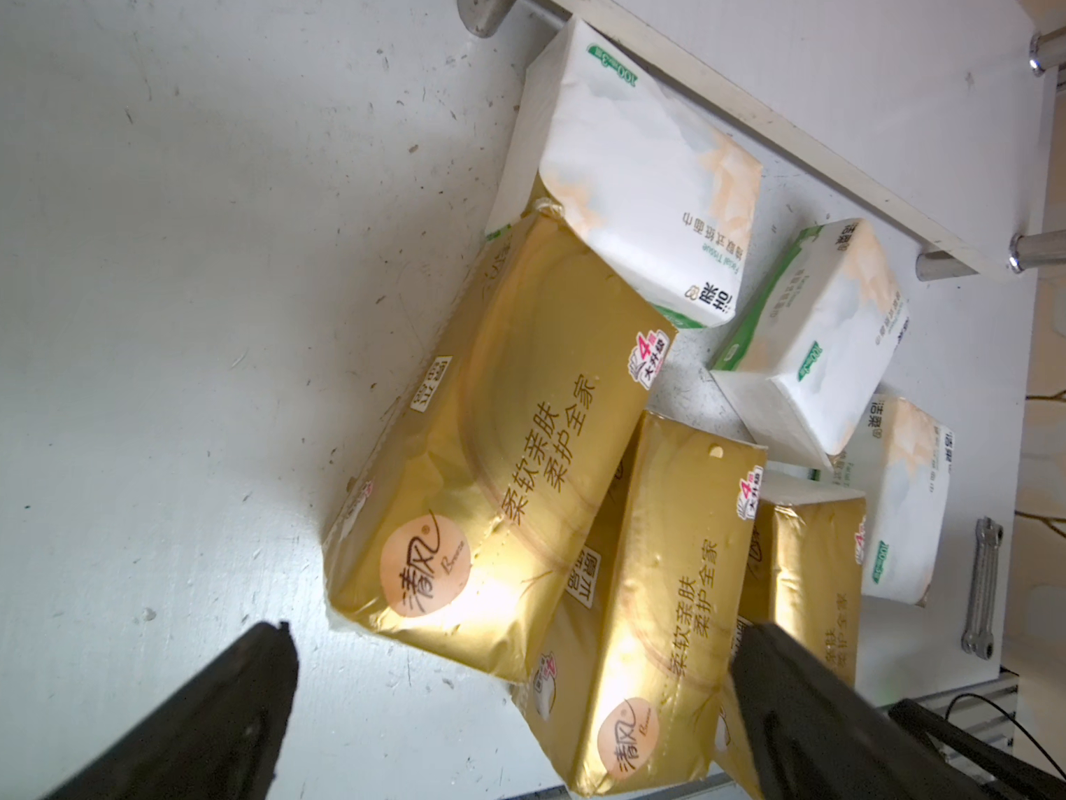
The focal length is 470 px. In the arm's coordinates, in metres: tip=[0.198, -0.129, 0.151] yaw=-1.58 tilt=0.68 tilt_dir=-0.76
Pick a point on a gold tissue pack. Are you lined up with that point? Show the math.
Gold tissue pack: pixel (460, 527)
Going straight down, the gripper lands at: (417, 545)
Error right in the picture ≈ 0.014 m
Error up in the picture ≈ 0.004 m
Picture right, in the arm's axes = (cos(yaw), sin(yaw)) = (cos(-1.58), sin(-1.58)) = (-0.009, -1.000)
Picture up, in the arm's axes = (-sin(yaw), cos(yaw)) = (1.000, -0.009)
Move = error right * picture right + error up * picture up = 0.014 * (-0.009, -1.000) + 0.004 * (1.000, -0.009) = (0.004, -0.014) m
Target = tip + move = (0.198, -0.129) + (0.004, -0.014) = (0.202, -0.143) m
Distance to move = sqrt(0.004^2 + (-0.014)^2) = 0.015 m
Lined up (within 0.02 m)? 0.015 < 0.02, so yes
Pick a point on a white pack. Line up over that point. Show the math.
White pack: pixel (806, 358)
Going straight down, the gripper lands at: (417, 545)
Error right in the picture ≈ 0.239 m
Error up in the picture ≈ 0.064 m
Picture right, in the arm's axes = (cos(yaw), sin(yaw)) = (cos(-1.58), sin(-1.58)) = (-0.009, -1.000)
Picture up, in the arm's axes = (-sin(yaw), cos(yaw)) = (1.000, -0.009)
Move = error right * picture right + error up * picture up = 0.239 * (-0.009, -1.000) + 0.064 * (1.000, -0.009) = (0.062, -0.240) m
Target = tip + move = (0.198, -0.129) + (0.062, -0.240) = (0.260, -0.369) m
Distance to move = sqrt(0.062^2 + (-0.240)^2) = 0.248 m
Already lined up (within 0.02 m)? 0.248 >= 0.02, so no
